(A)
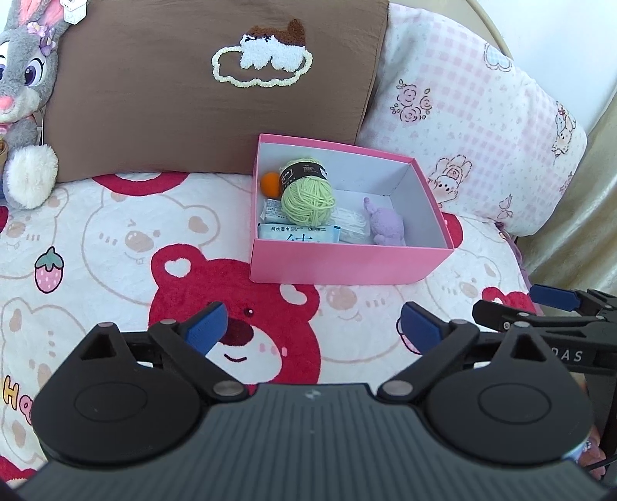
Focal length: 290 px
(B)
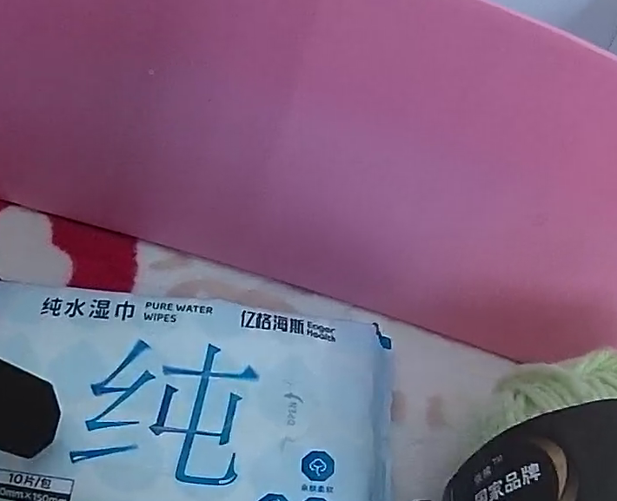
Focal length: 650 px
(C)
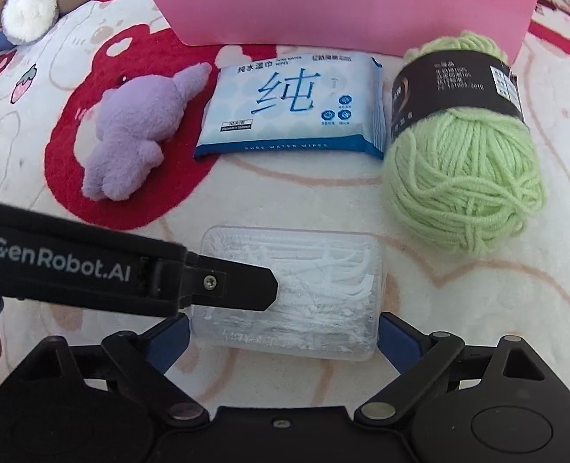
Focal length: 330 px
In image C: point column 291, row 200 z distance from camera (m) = 0.190
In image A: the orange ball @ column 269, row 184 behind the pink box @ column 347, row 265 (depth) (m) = 0.093
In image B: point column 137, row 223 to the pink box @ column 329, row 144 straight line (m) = 0.073
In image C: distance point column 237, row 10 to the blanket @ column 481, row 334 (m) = 0.272
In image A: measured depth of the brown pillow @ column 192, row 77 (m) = 0.371
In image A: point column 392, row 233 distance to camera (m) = 0.473
